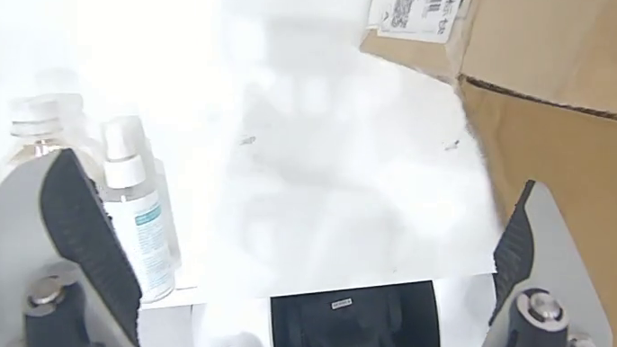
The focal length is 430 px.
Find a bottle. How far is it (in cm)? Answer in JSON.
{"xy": [131, 200], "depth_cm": 30.6}
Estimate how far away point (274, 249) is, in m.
0.377
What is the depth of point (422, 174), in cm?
37.7
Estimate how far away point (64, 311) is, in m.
0.076
